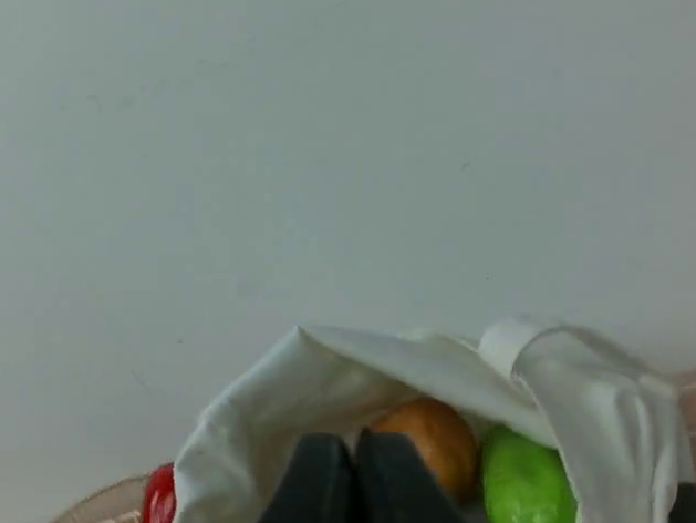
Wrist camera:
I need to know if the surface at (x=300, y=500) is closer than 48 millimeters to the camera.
no

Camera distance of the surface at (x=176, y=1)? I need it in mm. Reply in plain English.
As far as I can tell, the surface at (x=176, y=1) is 485 millimeters from the camera.

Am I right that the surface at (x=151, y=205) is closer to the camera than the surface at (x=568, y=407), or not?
no

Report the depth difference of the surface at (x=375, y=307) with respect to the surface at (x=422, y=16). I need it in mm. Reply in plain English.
In this image, the surface at (x=375, y=307) is behind the surface at (x=422, y=16) by roughly 93 millimeters.

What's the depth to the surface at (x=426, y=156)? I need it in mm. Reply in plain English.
The distance between the lens and the surface at (x=426, y=156) is 517 millimeters.

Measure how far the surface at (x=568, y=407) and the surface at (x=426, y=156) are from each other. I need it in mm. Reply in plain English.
The surface at (x=568, y=407) and the surface at (x=426, y=156) sit about 144 millimeters from each other.

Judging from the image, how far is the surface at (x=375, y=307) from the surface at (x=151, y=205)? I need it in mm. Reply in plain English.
The surface at (x=375, y=307) and the surface at (x=151, y=205) sit about 139 millimeters from each other.

